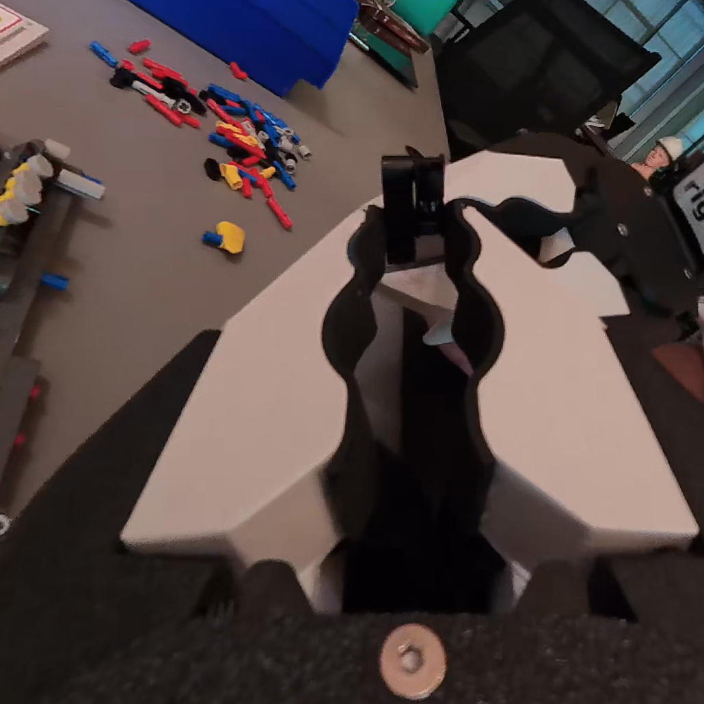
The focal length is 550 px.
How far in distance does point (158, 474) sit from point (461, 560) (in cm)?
17.4

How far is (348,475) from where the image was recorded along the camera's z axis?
7.6 centimetres

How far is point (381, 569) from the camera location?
0.726 ft

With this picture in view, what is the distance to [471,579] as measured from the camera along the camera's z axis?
220 mm

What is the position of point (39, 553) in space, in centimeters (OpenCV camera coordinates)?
(-3.4, 2.2, 7.1)

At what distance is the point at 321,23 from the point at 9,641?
437 millimetres

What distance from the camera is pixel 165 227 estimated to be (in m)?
0.27

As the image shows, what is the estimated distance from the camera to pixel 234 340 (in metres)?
0.10

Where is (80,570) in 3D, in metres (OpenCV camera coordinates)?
(-0.029, 0.023, 0.069)

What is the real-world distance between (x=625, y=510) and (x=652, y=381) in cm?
2.5

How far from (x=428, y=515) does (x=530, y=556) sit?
0.552 feet

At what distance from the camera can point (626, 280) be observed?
0.649 ft

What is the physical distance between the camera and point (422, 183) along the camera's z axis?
0.428ft

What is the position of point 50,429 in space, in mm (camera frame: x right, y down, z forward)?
(-88, 21, 184)

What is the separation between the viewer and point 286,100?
0.46m

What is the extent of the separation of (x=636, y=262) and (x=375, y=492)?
14.1 centimetres

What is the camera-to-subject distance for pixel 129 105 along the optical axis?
1.022 feet
